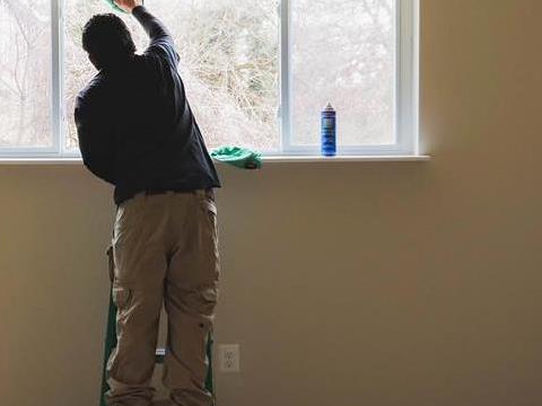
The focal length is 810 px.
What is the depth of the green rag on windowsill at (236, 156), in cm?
292.7
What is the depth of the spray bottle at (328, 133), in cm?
308.4
